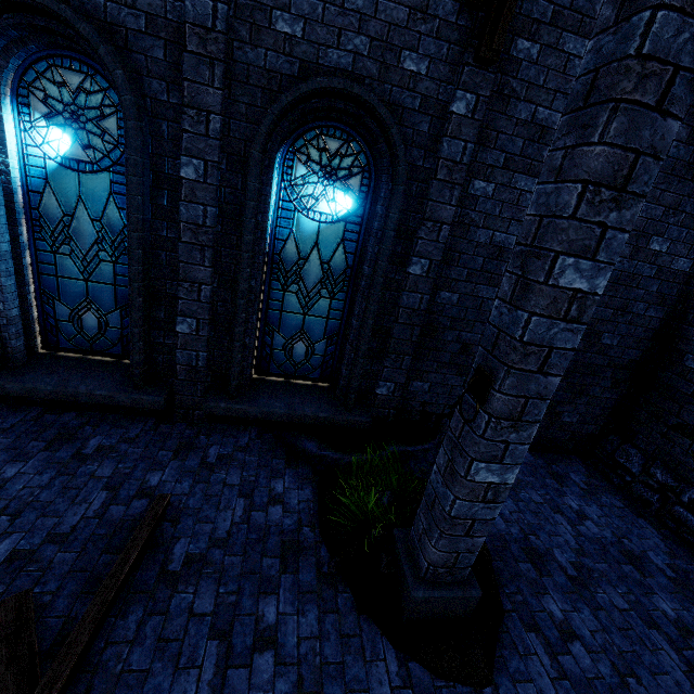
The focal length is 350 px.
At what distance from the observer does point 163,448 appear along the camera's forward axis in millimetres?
4723

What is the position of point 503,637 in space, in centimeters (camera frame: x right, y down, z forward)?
(151, 280, 335)

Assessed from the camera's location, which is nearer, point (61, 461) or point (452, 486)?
point (452, 486)

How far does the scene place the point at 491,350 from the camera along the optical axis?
2594mm

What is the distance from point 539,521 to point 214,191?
6133mm

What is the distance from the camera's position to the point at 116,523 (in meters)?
3.62

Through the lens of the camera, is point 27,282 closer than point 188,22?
No

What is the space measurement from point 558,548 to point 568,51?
6121 mm

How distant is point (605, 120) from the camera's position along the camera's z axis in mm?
1885

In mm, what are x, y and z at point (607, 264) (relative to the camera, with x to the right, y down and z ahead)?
(1625, -517, 2162)

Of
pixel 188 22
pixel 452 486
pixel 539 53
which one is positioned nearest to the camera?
pixel 452 486

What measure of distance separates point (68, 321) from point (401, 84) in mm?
5407

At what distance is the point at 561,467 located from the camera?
6.23m

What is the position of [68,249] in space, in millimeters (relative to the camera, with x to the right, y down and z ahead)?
(-3685, -1286, 4598)

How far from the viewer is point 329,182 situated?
4680 mm

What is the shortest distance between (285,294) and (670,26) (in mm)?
4365

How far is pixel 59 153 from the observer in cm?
418

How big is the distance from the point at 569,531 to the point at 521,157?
510 centimetres

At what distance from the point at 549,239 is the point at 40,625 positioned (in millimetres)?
4684

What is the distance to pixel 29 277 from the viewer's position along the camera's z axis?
4625 mm

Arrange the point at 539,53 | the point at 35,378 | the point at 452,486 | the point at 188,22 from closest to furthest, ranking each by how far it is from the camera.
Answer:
the point at 452,486 < the point at 188,22 < the point at 539,53 < the point at 35,378

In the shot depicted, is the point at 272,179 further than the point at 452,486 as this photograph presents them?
Yes

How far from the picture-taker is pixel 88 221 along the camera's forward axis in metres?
4.50
